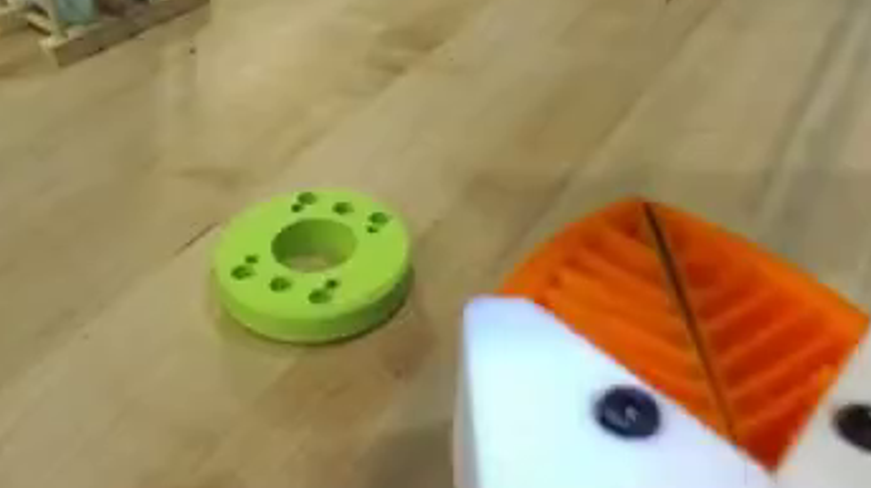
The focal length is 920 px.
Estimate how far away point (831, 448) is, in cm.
11.1
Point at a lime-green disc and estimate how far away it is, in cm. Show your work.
Location: (312, 251)
Edge pixels: (213, 266), (408, 266)
Apparent size = 408 - 213 = 195 px
True size: about 8.6 cm
Distance from the camera = focal length * true size / apparent size = 920 * 8.6 / 195 = 40.6 cm
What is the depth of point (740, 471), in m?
0.11
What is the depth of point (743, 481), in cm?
10.8
